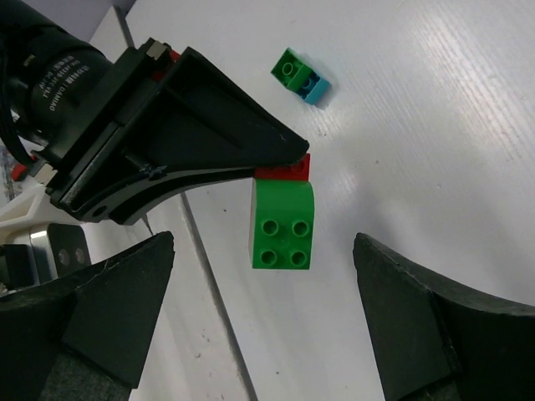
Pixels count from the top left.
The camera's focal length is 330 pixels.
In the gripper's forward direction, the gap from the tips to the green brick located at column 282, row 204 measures 2.6 centimetres.
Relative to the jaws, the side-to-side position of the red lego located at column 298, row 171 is 1.8 centimetres right.
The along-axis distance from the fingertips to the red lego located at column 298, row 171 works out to 5.0 centimetres.
